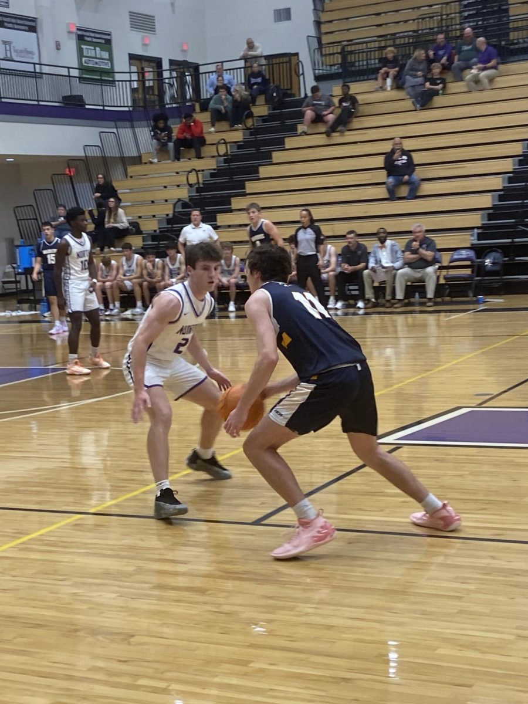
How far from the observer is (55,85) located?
2295 cm

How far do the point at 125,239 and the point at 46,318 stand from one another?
358 cm

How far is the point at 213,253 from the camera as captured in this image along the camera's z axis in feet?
15.3

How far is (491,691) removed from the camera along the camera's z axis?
8.59ft

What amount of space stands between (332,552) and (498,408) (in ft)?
10.1

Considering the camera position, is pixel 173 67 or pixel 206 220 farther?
pixel 173 67

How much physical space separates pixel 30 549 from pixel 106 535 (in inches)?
14.0

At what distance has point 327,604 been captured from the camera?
3391mm

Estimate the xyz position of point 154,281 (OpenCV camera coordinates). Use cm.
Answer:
(-201, -130, 1714)

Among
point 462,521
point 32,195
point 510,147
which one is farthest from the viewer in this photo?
point 32,195

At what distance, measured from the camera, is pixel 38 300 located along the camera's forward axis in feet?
67.9

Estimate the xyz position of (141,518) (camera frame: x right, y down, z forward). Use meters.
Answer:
(-0.61, 0.83, 4.62)

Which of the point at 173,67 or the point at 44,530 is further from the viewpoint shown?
the point at 173,67

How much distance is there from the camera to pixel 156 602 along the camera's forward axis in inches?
137

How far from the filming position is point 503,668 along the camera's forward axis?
9.08 feet

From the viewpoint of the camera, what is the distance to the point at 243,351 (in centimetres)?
1066

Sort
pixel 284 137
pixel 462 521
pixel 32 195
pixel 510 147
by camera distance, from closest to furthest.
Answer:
pixel 462 521 → pixel 510 147 → pixel 284 137 → pixel 32 195

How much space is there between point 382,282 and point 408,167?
3002 millimetres

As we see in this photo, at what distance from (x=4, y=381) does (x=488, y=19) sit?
16.4 metres

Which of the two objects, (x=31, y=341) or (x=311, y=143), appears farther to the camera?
(x=311, y=143)

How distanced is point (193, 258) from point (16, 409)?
398 centimetres

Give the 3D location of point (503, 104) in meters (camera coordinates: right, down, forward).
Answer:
(4.71, -4.86, 18.36)

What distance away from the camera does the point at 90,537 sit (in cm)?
436
